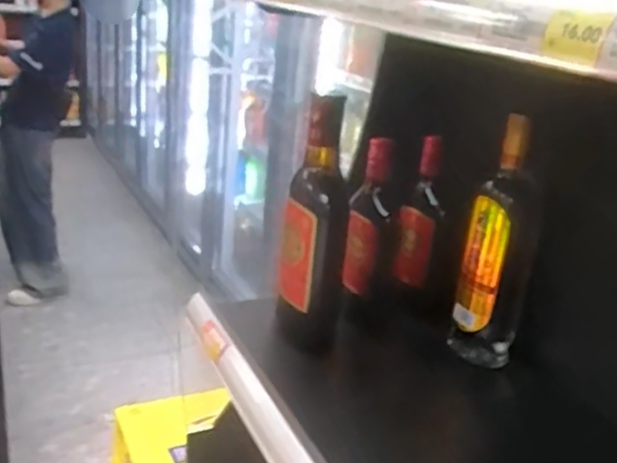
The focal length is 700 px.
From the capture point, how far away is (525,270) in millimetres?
695

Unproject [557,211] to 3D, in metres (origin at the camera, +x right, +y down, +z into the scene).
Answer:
(0.240, -0.020, 0.669)

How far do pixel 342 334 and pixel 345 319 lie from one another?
1.7 cm

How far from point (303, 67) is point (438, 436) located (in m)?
1.845

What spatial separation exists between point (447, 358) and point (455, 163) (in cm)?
21.5

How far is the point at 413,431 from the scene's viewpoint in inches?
28.34

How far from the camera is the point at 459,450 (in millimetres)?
712

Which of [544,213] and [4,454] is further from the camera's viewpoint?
[4,454]

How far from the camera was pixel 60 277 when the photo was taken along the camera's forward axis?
8.628 ft

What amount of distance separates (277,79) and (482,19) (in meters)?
2.372

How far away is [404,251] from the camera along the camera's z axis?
0.771 m

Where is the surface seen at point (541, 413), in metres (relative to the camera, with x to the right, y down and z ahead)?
(0.233, 0.182, 0.696)

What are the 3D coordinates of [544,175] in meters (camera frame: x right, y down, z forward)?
(0.224, -0.053, 0.658)

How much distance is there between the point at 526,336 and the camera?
0.700 metres

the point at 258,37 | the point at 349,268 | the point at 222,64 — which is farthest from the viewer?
the point at 222,64

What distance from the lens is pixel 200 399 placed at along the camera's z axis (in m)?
1.058

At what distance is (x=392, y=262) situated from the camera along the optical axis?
0.763m

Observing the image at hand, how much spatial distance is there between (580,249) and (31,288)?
2402 millimetres

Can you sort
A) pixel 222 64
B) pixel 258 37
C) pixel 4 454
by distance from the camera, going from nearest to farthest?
pixel 4 454 → pixel 258 37 → pixel 222 64

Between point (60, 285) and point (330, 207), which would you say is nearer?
point (330, 207)

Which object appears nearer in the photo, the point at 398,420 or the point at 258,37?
the point at 398,420

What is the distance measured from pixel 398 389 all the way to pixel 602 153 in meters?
0.307

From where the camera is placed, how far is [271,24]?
2433 mm
